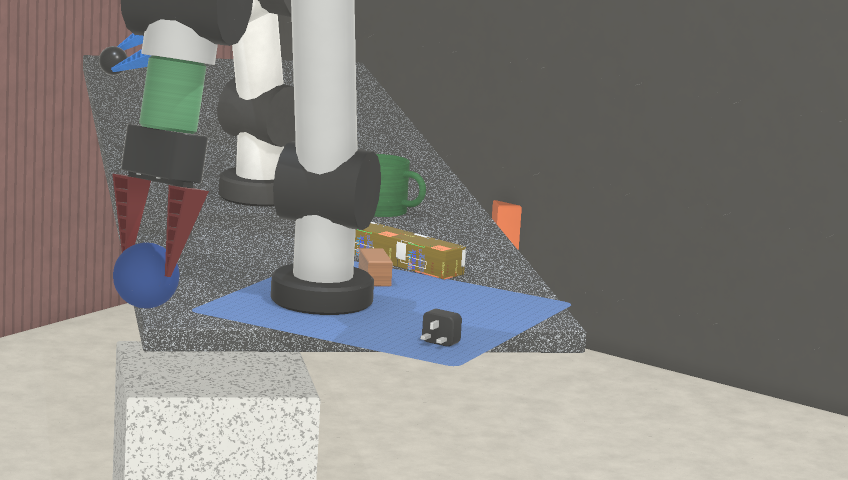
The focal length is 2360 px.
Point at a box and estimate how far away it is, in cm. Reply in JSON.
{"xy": [414, 250], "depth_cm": 316.9}
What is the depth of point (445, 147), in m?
6.270
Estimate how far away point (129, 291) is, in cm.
244.1
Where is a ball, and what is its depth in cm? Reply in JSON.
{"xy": [111, 59], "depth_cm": 322.0}
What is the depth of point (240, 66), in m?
3.449
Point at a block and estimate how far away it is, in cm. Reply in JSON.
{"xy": [376, 265], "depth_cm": 308.5}
